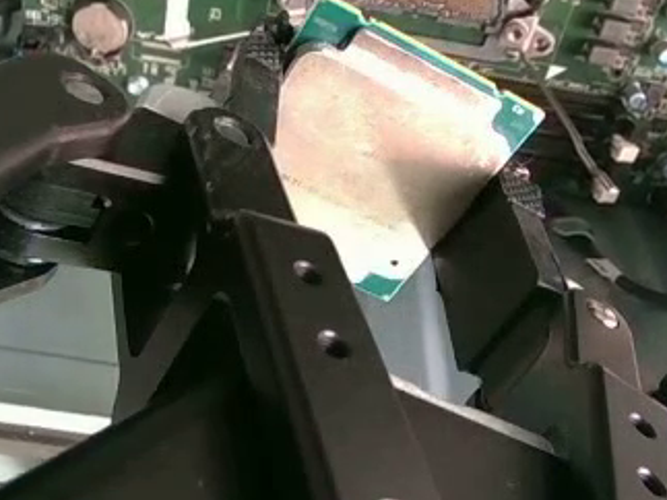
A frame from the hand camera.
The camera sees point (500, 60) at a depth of 301 mm.
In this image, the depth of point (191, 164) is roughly 109 mm.
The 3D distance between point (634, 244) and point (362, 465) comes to 281 mm.
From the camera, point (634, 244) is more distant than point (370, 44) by 188 mm.
